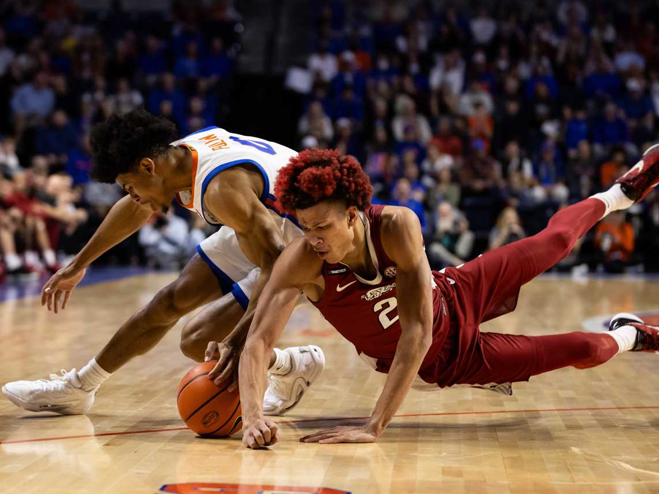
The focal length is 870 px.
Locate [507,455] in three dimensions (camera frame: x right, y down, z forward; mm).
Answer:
(655, 769, 3190)

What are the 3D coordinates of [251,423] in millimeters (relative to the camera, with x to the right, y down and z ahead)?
(-282, 642, 3168)

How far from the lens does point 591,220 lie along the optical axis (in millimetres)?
4345

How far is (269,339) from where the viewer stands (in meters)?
3.26

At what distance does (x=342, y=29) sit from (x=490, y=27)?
109 inches

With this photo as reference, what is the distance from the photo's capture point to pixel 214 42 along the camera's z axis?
15.7 metres

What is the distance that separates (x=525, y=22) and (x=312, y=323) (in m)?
10.6

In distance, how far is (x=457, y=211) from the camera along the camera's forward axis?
12.5m

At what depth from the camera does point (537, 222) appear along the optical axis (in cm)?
1236

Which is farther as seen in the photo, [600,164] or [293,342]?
[600,164]

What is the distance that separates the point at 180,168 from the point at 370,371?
192 cm

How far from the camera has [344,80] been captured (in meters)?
14.8

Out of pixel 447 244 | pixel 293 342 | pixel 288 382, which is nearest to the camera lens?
pixel 288 382

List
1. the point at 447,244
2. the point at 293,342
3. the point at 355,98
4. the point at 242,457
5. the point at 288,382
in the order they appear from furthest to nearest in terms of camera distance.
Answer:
the point at 355,98 > the point at 447,244 > the point at 293,342 > the point at 288,382 > the point at 242,457

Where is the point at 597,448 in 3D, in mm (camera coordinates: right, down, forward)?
(1016, 763, 3271)

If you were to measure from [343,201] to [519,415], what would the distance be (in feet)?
4.82

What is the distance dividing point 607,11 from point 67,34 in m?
10.1

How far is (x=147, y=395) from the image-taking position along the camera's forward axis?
435 centimetres

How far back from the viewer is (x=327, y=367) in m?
5.24

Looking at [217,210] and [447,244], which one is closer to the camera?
[217,210]

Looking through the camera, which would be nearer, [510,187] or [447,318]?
[447,318]

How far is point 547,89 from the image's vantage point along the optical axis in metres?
14.2

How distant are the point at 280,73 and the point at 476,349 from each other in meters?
12.9
